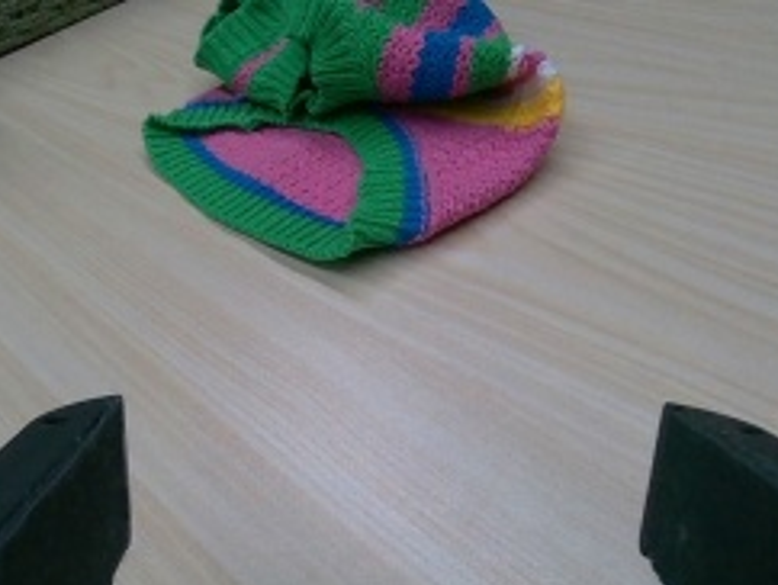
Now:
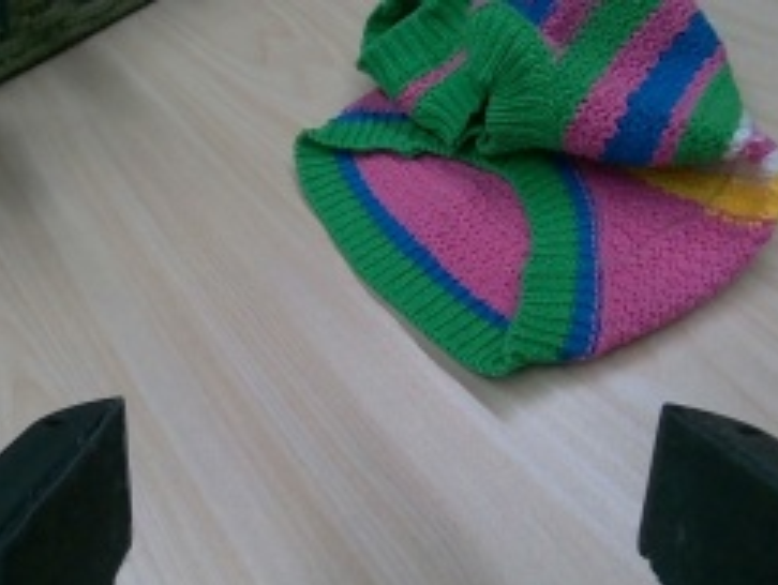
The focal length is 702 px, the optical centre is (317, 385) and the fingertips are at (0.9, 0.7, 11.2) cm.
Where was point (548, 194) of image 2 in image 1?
[374, 135]
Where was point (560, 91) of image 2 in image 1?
[368, 34]
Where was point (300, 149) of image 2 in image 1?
[148, 133]
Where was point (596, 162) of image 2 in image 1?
[409, 102]
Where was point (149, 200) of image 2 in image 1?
[2, 193]
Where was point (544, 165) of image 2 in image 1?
[368, 117]
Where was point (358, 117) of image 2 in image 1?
[201, 106]
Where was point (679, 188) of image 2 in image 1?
[481, 118]
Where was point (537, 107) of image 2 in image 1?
[351, 51]
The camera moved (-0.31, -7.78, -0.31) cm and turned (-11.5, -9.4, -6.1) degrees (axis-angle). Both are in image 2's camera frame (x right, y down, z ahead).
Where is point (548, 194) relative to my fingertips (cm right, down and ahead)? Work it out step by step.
In image 1: (374, 135)
Lens distortion: small
Corrected for the turn = (374, 135) rotated by (11.5, 9.4, 6.1) degrees = (543, -35)
Parallax in y = -35 - 194 = -229 px
Pixels from centre = -35 - 385 = -420 px
Depth = (focal length * move down - pixels from centre * move ahead) / parallax = (702 * (-7.78) - (-420) * (-0.31)) / (-229) = (-5461.56 - 130.2) / (-229) = -5591.76 / (-229) = 24.4 cm
Right of the camera = (x - centre x) * depth / focal length = (548 - 317) * 24.4 / 702 = 8.0 cm
Down from the camera = (y - centre y) * depth / focal length = (194 - 385) * 24.4 / 702 = -6.6 cm
From the fingertips = (right, down, depth) - fingertips = (8.0, -6.6, 24.4) - (0.9, 0.7, 11.2) = (7.1, -7.3, 13.2) cm
Between the fingers? no
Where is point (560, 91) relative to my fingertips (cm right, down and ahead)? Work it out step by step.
In image 1: (368, 34)
Lens distortion: small
Corrected for the turn = (368, 34) rotated by (11.5, 9.4, 6.1) degrees = (554, -165)
Parallax in y = -165 - 91 = -256 px
Pixels from centre = -165 - 385 = -550 px
Depth = (focal length * move down - pixels from centre * move ahead) / parallax = (702 * (-7.78) - (-550) * (-0.31)) / (-256) = (-5461.56 - 170.5) / (-256) = -5632.06 / (-256) = 22.0 cm
Right of the camera = (x - centre x) * depth / focal length = (560 - 317) * 22.0 / 702 = 7.6 cm
Down from the camera = (y - centre y) * depth / focal length = (91 - 385) * 22.0 / 702 = -9.2 cm
From the fingertips = (right, down, depth) - fingertips = (7.6, -9.2, 22.0) - (0.9, 0.7, 11.2) = (6.7, -9.9, 10.8) cm
Between the fingers? no
